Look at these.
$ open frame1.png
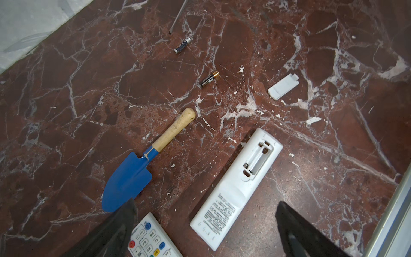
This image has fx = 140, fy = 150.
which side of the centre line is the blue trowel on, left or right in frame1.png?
left
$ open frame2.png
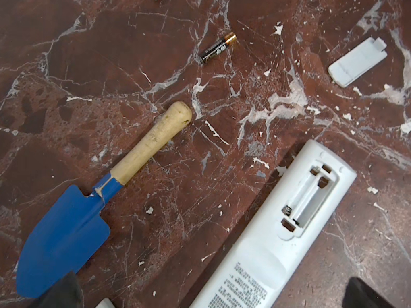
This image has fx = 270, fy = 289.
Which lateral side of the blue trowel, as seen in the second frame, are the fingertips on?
right
